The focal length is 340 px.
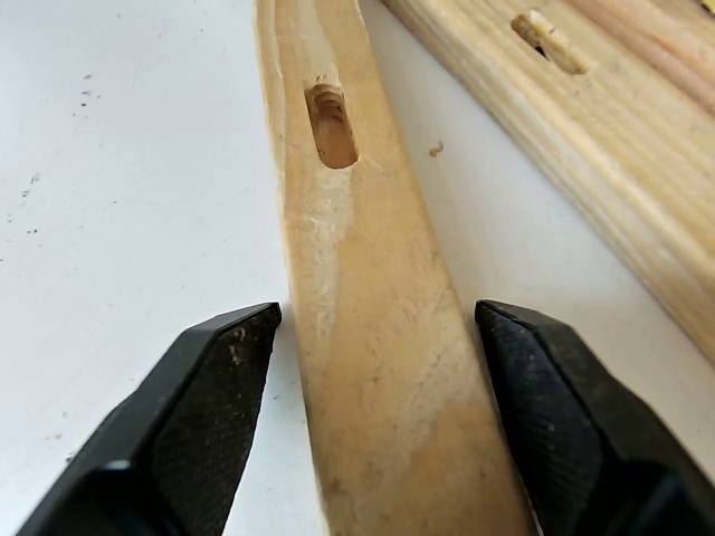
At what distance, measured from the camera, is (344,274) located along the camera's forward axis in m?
0.084

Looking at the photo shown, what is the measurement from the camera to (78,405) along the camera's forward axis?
0.310 feet

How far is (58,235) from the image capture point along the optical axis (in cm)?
11.2

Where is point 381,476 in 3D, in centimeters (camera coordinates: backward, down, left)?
(-6.7, 3.7, -0.3)

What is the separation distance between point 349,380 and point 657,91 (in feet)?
0.442

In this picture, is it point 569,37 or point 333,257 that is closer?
point 333,257

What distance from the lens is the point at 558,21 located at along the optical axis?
121 mm

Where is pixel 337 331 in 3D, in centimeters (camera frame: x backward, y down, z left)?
(-7.9, 0.9, 0.7)

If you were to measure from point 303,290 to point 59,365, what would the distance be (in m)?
0.078

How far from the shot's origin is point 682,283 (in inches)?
3.58

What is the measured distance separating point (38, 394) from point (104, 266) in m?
0.041

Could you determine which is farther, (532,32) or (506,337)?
(532,32)

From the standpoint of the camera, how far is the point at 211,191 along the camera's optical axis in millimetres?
117

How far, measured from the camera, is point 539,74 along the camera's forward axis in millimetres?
111

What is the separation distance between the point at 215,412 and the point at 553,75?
5.41 inches

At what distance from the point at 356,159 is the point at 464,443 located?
7.8 centimetres

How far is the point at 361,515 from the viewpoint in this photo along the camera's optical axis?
2.53 inches

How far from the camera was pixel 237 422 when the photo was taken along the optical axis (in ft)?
0.251

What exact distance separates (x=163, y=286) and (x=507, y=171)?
121 mm

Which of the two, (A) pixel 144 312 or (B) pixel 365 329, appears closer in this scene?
(B) pixel 365 329

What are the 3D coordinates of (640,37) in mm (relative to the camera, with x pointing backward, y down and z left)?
(-119, -90, -97)
